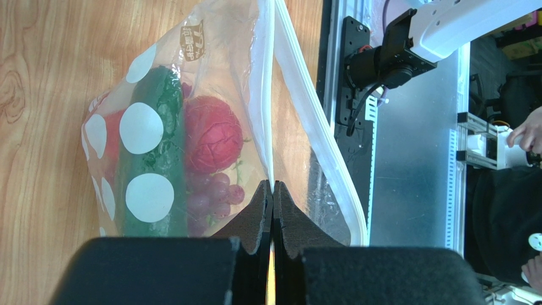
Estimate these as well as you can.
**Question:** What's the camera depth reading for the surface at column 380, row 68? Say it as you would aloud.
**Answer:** forty-two centimetres

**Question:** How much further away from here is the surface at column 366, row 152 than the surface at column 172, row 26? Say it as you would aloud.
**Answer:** twenty-one centimetres

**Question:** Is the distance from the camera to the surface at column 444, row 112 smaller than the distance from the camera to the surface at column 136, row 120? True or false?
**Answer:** false

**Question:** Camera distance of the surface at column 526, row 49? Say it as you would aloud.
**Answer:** three hundred twenty-five centimetres

